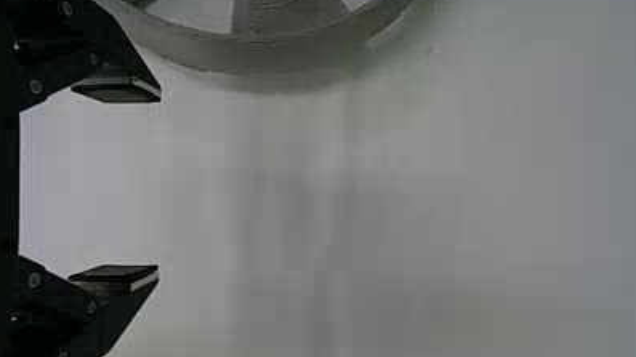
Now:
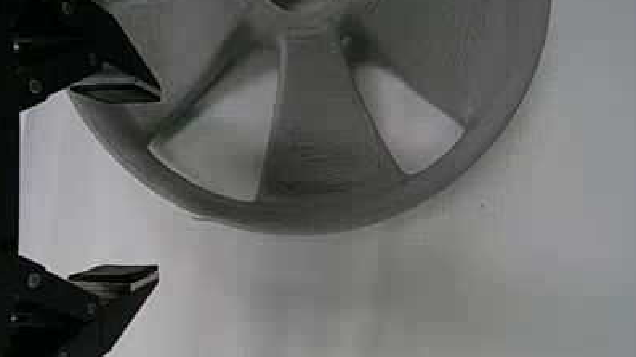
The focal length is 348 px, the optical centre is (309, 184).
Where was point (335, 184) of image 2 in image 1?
[296, 28]
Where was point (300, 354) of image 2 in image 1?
[280, 195]
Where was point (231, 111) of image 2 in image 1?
out of view
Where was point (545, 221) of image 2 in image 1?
[482, 63]
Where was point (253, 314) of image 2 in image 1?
[233, 163]
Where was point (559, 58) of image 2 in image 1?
out of view
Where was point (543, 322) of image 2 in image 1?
[492, 147]
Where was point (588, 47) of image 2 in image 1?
out of view
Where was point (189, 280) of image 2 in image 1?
[169, 138]
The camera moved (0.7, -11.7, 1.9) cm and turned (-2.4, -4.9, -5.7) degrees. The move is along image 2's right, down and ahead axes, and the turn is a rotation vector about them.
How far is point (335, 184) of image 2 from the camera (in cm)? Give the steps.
In image 1: (296, 28)
Lens distortion: small
Corrected for the turn = (296, 28) rotated by (2.4, 4.9, 5.7) degrees = (342, 11)
Shift in y = 11 - 184 = -173 px
Pixels from centre = 11 - 184 = -173 px
Depth = (focal length * move down - pixels from centre * move ahead) / shift = (348 * (-11.7) - (-173) * 1.9) / (-173) = (-4071.6 - (-328.7)) / (-173) = -3742.9 / (-173) = 21.6 cm
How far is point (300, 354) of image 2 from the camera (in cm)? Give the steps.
In image 1: (280, 195)
Lens distortion: small
Corrected for the turn = (280, 195) rotated by (2.4, 4.9, 5.7) degrees = (310, 179)
Shift in y = 179 - 354 = -175 px
Pixels from centre = 179 - 184 = -5 px
Depth = (focal length * move down - pixels from centre * move ahead) / shift = (348 * (-11.7) - (-5) * 1.9) / (-175) = (-4071.6 - (-9.5)) / (-175) = -4062.1 / (-175) = 23.2 cm
